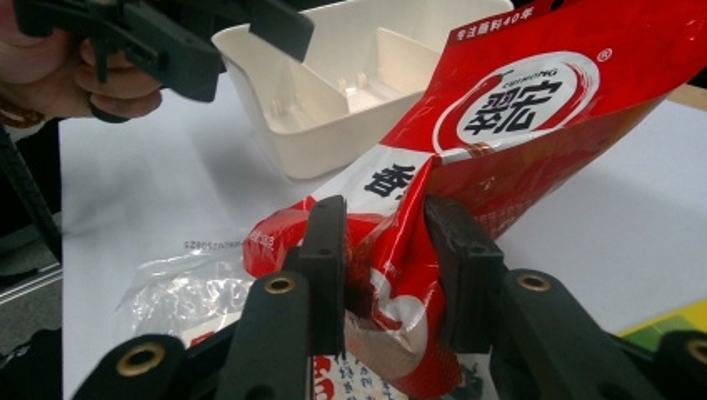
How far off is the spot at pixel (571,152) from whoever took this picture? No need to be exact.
approx. 10 cm
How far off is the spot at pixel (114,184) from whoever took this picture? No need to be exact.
approx. 31 cm
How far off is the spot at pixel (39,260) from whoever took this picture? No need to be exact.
approx. 116 cm
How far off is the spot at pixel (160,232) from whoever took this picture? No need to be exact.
approx. 26 cm
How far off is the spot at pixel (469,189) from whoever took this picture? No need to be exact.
approx. 10 cm
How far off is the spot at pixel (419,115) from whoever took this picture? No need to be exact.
approx. 16 cm
